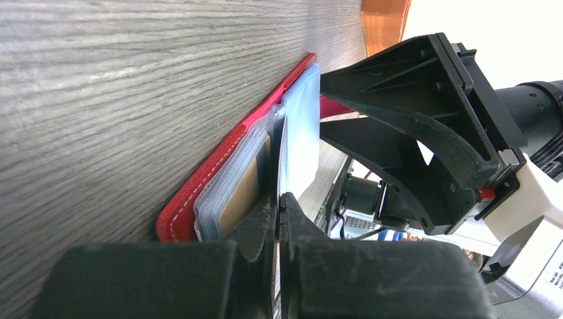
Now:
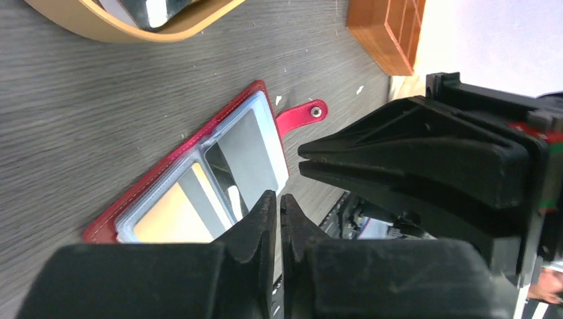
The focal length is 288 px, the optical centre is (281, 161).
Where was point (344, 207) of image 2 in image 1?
[333, 198]
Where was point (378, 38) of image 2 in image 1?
[386, 28]
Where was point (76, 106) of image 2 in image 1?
[171, 52]
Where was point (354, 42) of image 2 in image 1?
[361, 29]
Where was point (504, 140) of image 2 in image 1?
moved
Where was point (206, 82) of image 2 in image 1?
[279, 47]
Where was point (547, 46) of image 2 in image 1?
[504, 58]
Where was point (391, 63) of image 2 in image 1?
hidden
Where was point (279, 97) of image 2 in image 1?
hidden
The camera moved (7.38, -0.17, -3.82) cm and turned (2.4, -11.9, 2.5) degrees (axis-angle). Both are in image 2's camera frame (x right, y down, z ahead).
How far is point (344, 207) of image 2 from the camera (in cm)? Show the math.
Same point in image 1: (333, 198)
Lens distortion: small
With the camera's turn undone = (333, 198) rotated by (-2.4, 11.9, -2.5) degrees = (401, 209)
Disparity in x = 401 - 344 = 57 px
Pixels from centre = 401 - 281 = 120 px
Depth = (focal length * move right - pixels from centre * move ahead) / disparity = (288 * 7.38 - 120 * (-3.82)) / 57 = (2125.44 - (-458.4)) / 57 = 2583.84 / 57 = 45.3 cm
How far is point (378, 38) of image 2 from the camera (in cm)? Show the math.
Same point in image 1: (386, 28)
Lens distortion: small
With the camera's turn undone = (386, 28) rotated by (-2.4, 11.9, -2.5) degrees = (451, 23)
Disparity in x = 451 - 378 = 73 px
Pixels from centre = 451 - 281 = 170 px
Depth = (focal length * move right - pixels from centre * move ahead) / disparity = (288 * 7.38 - 170 * (-3.82)) / 73 = (2125.44 - (-649.4)) / 73 = 2774.84 / 73 = 38.0 cm
